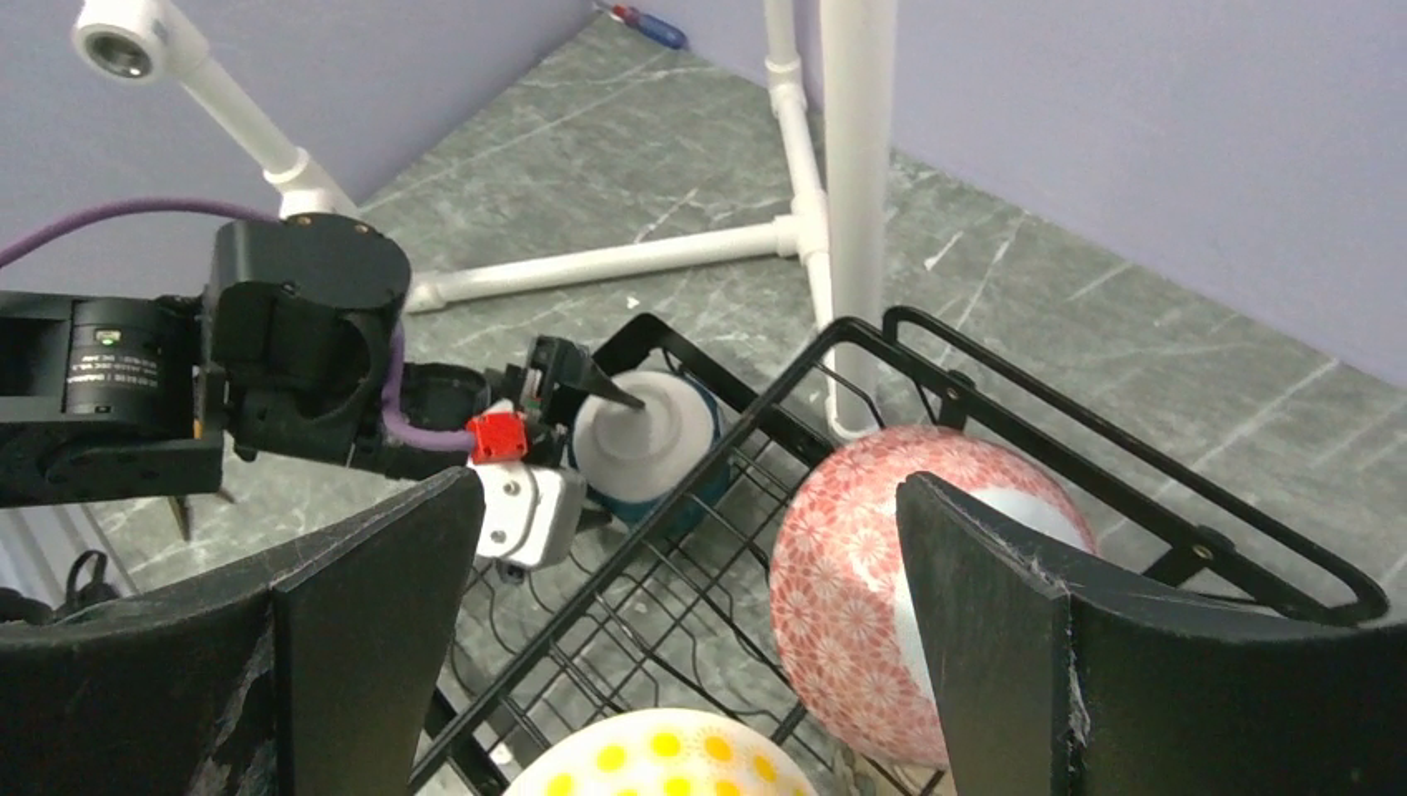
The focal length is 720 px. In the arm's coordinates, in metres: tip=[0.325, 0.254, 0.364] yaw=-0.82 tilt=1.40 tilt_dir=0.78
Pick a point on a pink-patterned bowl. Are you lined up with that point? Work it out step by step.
Pink-patterned bowl: pixel (842, 606)
Where the gripper would land if lowered straight down: (799, 703)
Offset right in the image: about 0.030 m
Offset up in the image: about -0.006 m, after correcting for the viewing angle (in raw pixels, the point is above the landing spot)
Image right, in the arm's axes = (cos(yaw), sin(yaw)) = (cos(-0.82), sin(-0.82)) = (0.682, -0.731)
Image up, in the arm's axes = (-sin(yaw), cos(yaw)) = (0.731, 0.682)
Move = offset right * image right + offset up * image up = 0.030 * (0.682, -0.731) + (-0.006) * (0.731, 0.682) = (0.016, -0.026) m
Target = tip + move = (0.325, 0.254) + (0.016, -0.026) = (0.341, 0.228) m
Distance to move = sqrt(0.016^2 + (-0.026)^2) = 0.031 m
Lined up (within 0.02 m)? 0.031 >= 0.02, so no
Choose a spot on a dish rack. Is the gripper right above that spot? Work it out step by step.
Dish rack: pixel (632, 629)
Where the gripper would land if lowered straight down: (799, 703)
Offset right in the image: about -0.108 m
Offset up in the image: about 0.048 m
Image right, in the arm's axes = (cos(yaw), sin(yaw)) = (cos(-0.82), sin(-0.82)) = (0.682, -0.731)
Image up, in the arm's axes = (-sin(yaw), cos(yaw)) = (0.731, 0.682)
Move = offset right * image right + offset up * image up = -0.108 * (0.682, -0.731) + 0.048 * (0.731, 0.682) = (-0.039, 0.112) m
Target = tip + move = (0.325, 0.254) + (-0.039, 0.112) = (0.286, 0.366) m
Distance to move = sqrt((-0.039)^2 + 0.112^2) = 0.119 m
Lined up (within 0.02 m)? 0.119 >= 0.02, so no
